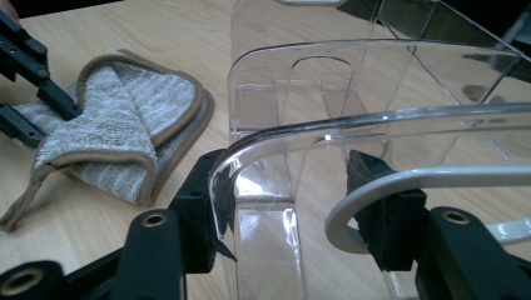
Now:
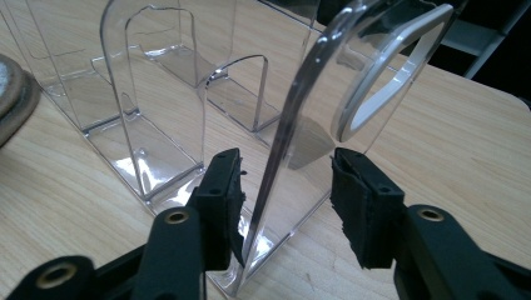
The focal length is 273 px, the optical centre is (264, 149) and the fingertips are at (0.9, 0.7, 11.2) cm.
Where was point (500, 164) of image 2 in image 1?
out of view
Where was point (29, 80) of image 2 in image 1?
[208, 98]
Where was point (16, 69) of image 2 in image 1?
[200, 89]
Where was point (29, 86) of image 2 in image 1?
[208, 102]
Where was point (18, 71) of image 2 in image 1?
[200, 91]
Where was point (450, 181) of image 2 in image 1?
out of view
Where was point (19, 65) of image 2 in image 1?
[202, 86]
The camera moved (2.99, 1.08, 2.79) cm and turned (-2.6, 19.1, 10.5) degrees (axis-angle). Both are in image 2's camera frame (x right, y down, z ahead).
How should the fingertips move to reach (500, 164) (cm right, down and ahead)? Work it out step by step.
Same point in image 1: out of view, so can't triangulate
Estimated depth ≈ 26.3 cm
Right of the camera ≈ 22.9 cm
Down from the camera ≈ 1.4 cm
From the fingertips = (right, down, depth) - fingertips = (22.9, 1.4, 26.3) - (0.9, 0.7, 11.2) = (22.0, 0.7, 15.1) cm
If I closed now, would that point be between the fingertips? no
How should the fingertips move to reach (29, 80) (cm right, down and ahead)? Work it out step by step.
Same point in image 1: (208, 98)
Lens distortion: small
Corrected for the turn = (208, 98) rotated by (2.6, -19.1, -10.5) degrees = (90, 99)
Parallax in x = 90 - 29 = 61 px
Pixels from centre = 90 - 264 = -174 px
Depth = (focal length × move right - pixels from centre × move ahead) / parallax = (273 × 2.99 - (-174) × 2.79) / 61 = (816.27 - (-485.46)) / 61 = 1301.73 / 61 = 21.3 cm
Right of the camera ≈ -18.6 cm
Down from the camera ≈ -5.5 cm
From the fingertips = (right, down, depth) - fingertips = (-18.6, -5.5, 21.3) - (0.9, 0.7, 11.2) = (-19.5, -6.2, 10.1) cm
If I closed now, would that point be between the fingertips? no
